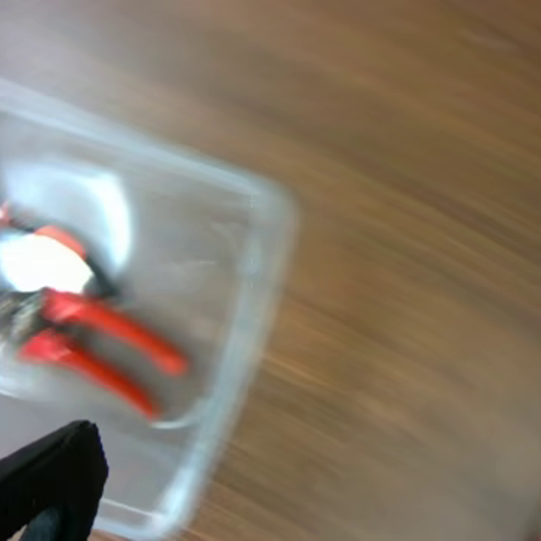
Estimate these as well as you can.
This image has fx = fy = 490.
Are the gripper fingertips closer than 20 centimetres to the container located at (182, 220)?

Nope.

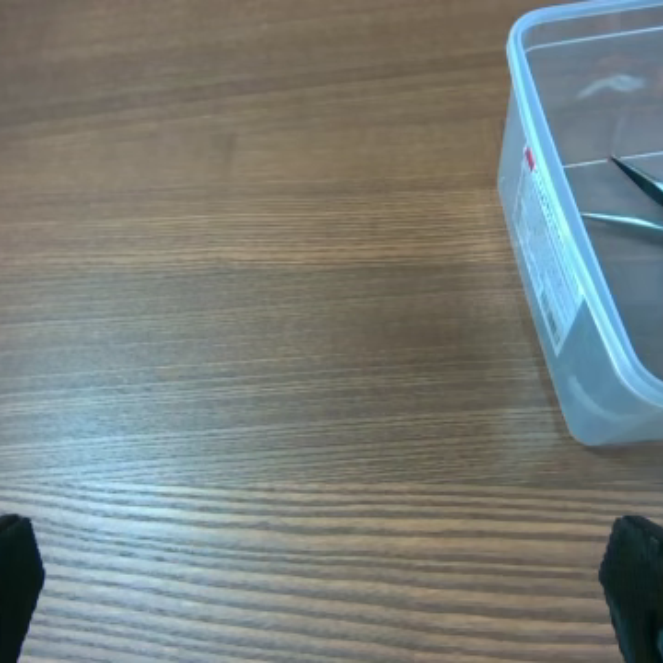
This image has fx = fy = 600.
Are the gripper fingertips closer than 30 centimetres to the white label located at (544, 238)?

Yep.

